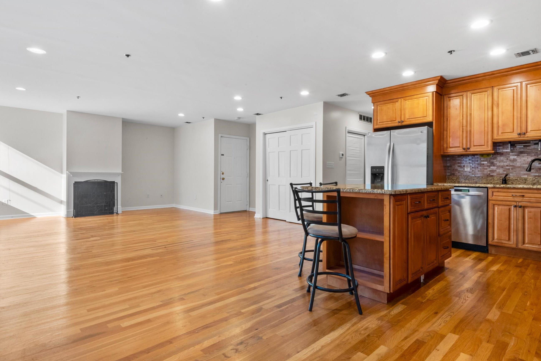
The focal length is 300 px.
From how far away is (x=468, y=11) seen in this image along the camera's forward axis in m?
2.71

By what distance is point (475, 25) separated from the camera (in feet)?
9.72

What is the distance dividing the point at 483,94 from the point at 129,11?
4.77 metres

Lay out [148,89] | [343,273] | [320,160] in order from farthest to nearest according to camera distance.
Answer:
1. [320,160]
2. [148,89]
3. [343,273]

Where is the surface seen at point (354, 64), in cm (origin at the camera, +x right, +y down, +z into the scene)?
(112, -155, 400)

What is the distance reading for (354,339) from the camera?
6.52 feet

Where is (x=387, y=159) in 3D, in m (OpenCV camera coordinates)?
(1.93, -0.35, 5.04)

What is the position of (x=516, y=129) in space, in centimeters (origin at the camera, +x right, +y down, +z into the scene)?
(336, -71, 424)

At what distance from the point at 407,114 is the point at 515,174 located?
5.59ft

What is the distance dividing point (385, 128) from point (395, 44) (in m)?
2.14

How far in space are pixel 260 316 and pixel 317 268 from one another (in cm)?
56

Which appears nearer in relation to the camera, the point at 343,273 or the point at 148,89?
the point at 343,273

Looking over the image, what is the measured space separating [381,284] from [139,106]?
593 cm

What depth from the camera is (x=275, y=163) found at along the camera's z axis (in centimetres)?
702

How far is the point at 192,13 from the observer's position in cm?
263

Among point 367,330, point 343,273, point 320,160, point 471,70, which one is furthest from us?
point 320,160

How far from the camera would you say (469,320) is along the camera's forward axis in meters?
2.32

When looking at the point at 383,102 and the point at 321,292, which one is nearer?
the point at 321,292

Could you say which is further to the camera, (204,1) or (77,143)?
(77,143)

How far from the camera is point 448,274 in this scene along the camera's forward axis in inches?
133

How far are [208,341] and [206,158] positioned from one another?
6.49 meters

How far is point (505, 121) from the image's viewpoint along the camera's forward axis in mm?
4321

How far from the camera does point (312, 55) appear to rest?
3658 mm
